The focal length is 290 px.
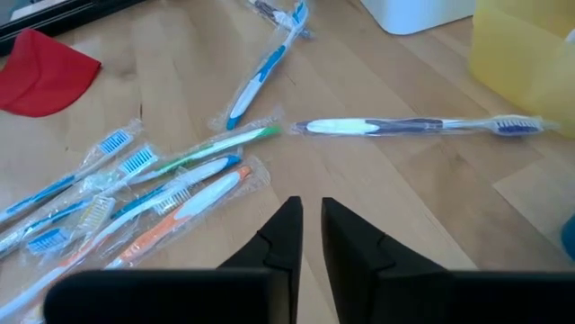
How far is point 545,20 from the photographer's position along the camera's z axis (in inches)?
10.51

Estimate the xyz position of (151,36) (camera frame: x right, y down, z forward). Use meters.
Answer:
(-0.196, -0.180, 0.421)

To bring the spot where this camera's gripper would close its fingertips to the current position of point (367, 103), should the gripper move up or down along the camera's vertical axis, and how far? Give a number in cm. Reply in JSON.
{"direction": "up", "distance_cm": 7.1}

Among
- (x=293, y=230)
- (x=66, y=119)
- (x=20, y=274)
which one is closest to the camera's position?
(x=293, y=230)

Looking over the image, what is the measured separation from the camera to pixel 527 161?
209 millimetres

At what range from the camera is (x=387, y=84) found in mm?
279

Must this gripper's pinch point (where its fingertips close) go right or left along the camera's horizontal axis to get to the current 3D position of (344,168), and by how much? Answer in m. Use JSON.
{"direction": "right", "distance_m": 0.036}

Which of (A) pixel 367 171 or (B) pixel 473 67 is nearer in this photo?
(A) pixel 367 171

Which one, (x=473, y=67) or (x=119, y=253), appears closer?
(x=119, y=253)

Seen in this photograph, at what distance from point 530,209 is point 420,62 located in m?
0.163

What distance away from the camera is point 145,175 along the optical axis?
26.1 cm

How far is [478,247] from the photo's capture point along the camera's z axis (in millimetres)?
184

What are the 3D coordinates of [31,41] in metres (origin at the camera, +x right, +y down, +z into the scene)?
(-0.353, -0.164, 0.401)

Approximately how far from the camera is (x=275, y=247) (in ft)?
0.222

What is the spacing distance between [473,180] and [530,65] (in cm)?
9.1

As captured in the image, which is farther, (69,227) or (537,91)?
(69,227)

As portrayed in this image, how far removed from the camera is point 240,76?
0.328 metres

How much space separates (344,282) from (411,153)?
0.584 feet

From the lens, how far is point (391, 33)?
32.0cm

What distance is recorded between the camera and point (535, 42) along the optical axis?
19.5 cm

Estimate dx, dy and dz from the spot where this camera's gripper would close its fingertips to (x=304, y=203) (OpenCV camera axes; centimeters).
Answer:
(0.3, 1.5, 11.6)

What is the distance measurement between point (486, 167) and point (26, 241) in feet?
1.232

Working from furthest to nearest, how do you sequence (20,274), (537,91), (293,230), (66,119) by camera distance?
(66,119) → (20,274) → (537,91) → (293,230)

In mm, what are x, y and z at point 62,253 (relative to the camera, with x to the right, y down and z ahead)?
(-179, 74, 231)

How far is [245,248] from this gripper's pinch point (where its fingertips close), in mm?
47

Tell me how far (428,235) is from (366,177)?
5.9 centimetres

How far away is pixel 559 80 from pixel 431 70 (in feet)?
0.327
